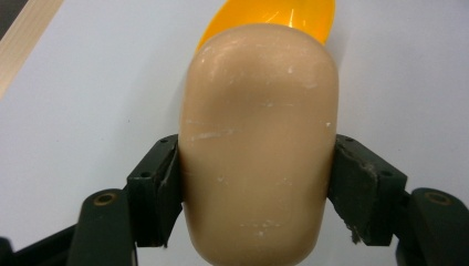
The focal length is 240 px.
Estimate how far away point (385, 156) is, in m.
0.18
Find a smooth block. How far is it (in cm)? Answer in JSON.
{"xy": [258, 121], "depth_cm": 7.8}
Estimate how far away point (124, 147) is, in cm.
21.7
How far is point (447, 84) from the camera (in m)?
0.18
